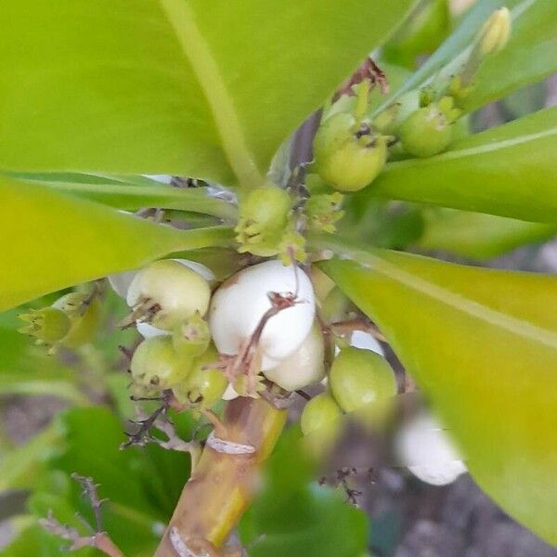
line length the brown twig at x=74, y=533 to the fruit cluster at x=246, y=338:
48 mm
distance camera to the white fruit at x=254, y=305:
154 mm
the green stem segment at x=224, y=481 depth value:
169 mm
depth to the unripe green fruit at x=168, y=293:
152 mm
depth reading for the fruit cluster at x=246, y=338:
152 mm
